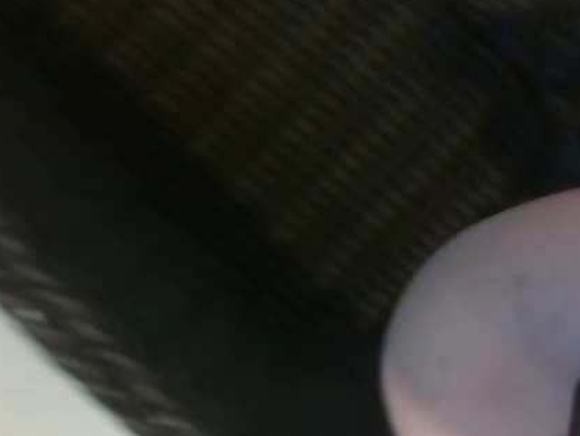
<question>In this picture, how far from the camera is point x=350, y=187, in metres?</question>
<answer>0.254 m.</answer>
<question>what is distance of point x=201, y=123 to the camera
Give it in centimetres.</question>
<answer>25.5 cm.</answer>
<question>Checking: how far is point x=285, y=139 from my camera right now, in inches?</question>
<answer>10.0 in.</answer>
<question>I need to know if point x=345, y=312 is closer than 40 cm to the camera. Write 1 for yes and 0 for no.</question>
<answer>1</answer>
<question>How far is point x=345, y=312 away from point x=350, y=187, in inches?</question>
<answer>1.8 in.</answer>
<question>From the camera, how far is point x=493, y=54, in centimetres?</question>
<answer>25.1 cm.</answer>
